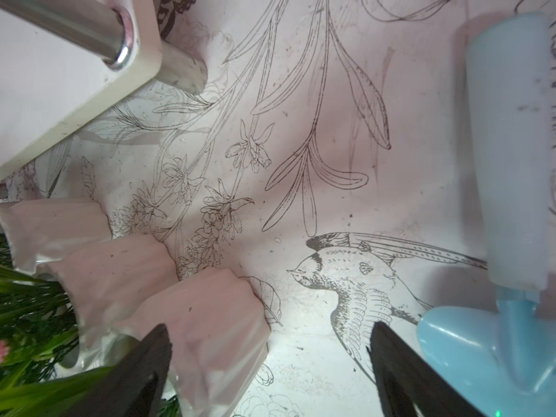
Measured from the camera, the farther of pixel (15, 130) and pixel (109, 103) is pixel (15, 130).
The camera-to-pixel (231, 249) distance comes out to 19.5cm.
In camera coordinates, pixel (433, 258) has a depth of 13.5cm.
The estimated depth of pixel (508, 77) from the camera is 9.5cm.
